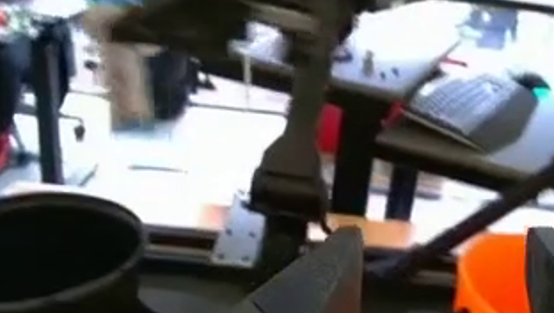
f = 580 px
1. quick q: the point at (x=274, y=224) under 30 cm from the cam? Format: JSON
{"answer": false}
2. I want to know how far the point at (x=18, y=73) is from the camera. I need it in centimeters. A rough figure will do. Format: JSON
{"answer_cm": 236}
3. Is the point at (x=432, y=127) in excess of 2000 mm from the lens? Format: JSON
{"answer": false}
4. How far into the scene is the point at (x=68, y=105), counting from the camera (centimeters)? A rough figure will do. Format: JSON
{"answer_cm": 320}
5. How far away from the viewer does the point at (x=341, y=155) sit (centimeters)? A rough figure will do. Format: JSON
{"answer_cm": 105}
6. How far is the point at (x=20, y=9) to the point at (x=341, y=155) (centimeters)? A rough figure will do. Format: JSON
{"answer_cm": 145}
